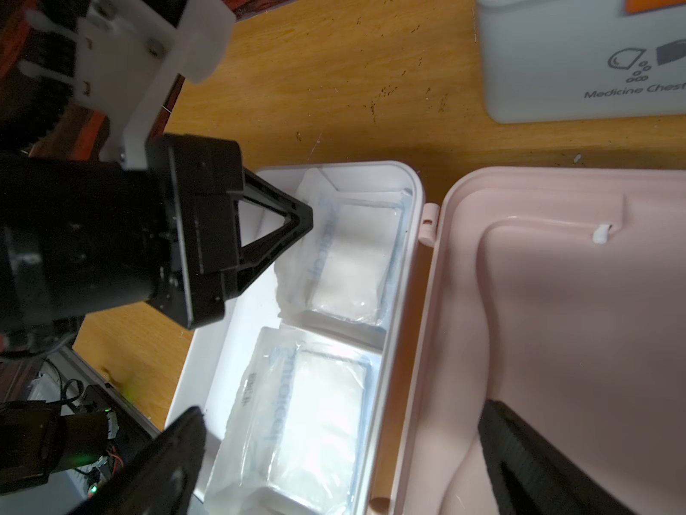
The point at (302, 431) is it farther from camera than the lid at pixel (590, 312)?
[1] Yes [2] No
[1] Yes
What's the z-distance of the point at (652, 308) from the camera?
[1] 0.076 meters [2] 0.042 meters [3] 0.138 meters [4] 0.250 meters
[3] 0.138 meters
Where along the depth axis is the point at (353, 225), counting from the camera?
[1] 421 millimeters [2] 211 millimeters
[2] 211 millimeters
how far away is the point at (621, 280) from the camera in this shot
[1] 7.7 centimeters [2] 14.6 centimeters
[2] 14.6 centimeters
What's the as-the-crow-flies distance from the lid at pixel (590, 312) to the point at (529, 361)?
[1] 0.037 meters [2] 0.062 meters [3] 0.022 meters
[1] 0.037 meters
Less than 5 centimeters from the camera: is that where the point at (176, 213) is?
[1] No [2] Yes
[1] No
